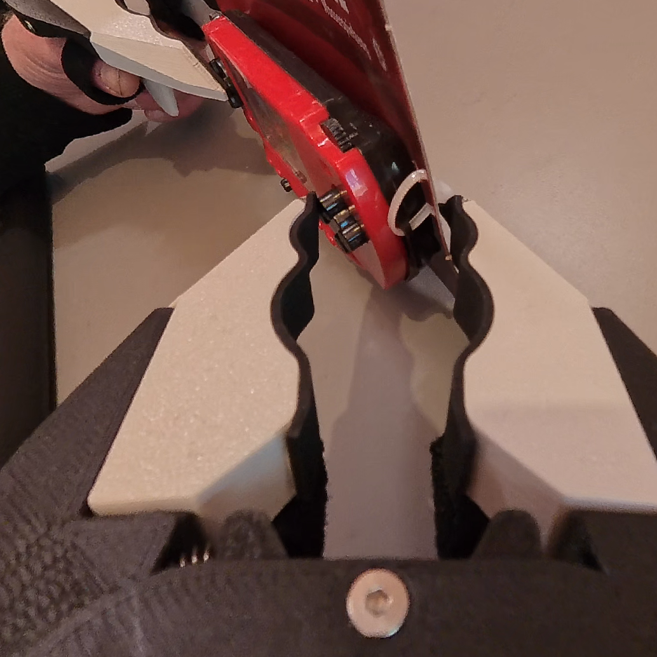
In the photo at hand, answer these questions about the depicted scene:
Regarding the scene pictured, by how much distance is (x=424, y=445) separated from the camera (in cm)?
17.7

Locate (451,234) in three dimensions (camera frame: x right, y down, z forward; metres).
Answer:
(0.033, -0.025, 0.128)

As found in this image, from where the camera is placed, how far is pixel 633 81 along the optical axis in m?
0.181

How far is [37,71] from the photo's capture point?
305 mm

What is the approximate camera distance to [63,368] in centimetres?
31.0

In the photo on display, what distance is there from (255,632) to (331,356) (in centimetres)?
16.1

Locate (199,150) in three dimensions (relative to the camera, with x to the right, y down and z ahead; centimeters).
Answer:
(-8.4, -12.1, 33.8)

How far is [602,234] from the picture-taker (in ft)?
0.550

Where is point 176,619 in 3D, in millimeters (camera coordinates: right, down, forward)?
(-14, 26, 55)

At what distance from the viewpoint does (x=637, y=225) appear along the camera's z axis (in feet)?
0.530

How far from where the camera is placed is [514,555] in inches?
2.32

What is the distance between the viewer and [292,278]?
10.1cm

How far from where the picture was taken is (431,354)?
0.188m
